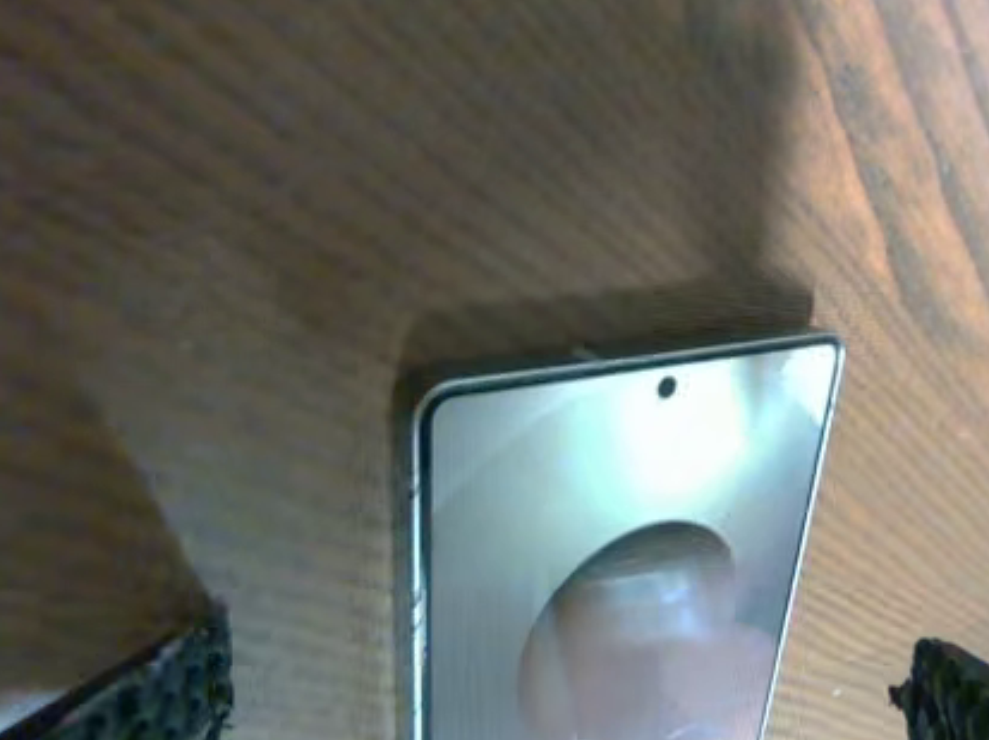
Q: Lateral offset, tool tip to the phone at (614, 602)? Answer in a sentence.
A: The off-center distance of the phone at (614, 602) from the gripper centerline is 0.006m to the right.
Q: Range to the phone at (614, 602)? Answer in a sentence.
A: Looking through the camera, the phone at (614, 602) is about 0.127m away.
